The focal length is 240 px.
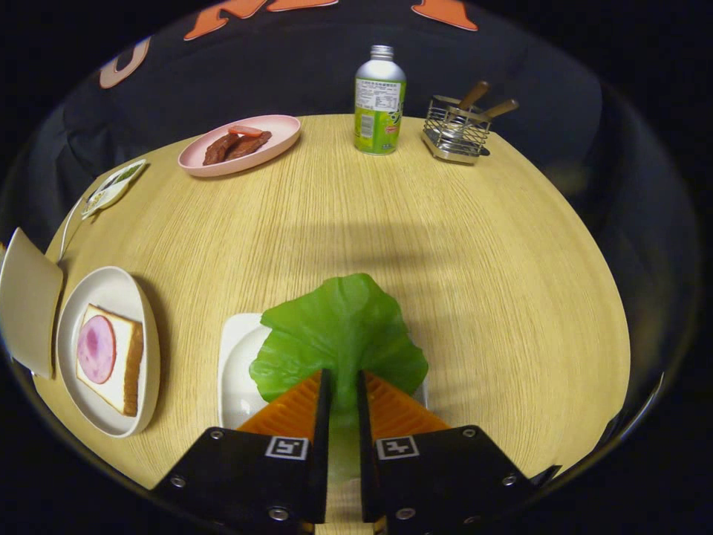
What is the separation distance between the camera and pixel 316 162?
11.27 inches

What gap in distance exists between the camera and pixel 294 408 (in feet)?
0.31

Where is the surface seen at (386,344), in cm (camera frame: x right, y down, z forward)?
(2.0, 5.6, 14.8)

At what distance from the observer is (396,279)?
19.5 centimetres

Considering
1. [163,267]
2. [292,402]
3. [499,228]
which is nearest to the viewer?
[292,402]

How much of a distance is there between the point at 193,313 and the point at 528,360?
0.974ft

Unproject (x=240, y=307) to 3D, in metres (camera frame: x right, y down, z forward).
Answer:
(-0.094, 0.037, 0.179)

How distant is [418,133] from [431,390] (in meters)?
0.43

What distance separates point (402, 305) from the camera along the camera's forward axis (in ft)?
0.60

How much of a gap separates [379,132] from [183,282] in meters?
0.29

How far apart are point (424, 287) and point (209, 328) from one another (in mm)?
182

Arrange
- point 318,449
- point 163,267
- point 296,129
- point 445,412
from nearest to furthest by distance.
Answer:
1. point 318,449
2. point 445,412
3. point 163,267
4. point 296,129

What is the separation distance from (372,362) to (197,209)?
0.27 m

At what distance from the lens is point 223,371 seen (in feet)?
0.47

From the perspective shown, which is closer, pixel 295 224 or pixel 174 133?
pixel 295 224

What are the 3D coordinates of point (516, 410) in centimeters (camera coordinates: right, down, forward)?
(13.8, 13.5, 13.6)

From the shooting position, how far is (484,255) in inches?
8.30

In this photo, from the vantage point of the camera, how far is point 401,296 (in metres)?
0.19

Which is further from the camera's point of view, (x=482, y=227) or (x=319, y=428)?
(x=482, y=227)

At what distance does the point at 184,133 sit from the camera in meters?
0.45

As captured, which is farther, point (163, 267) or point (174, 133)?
point (174, 133)

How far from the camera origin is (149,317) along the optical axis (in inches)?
5.39

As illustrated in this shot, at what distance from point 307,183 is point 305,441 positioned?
0.887 feet
